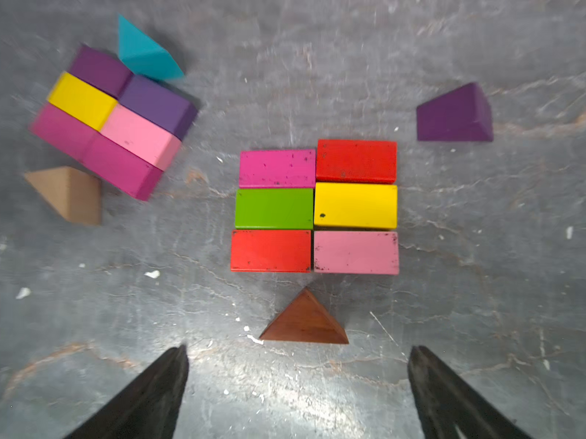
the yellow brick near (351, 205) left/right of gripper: right
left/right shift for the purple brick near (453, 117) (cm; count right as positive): 11.2
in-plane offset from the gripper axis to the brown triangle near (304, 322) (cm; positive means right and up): [0.3, -3.9]
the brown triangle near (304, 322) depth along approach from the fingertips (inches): 2.0
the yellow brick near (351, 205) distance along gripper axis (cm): 10.4
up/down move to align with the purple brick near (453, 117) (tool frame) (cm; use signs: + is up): 6.9
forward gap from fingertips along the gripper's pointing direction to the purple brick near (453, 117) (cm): 13.0
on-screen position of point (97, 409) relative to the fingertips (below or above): below
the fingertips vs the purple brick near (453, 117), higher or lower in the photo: lower
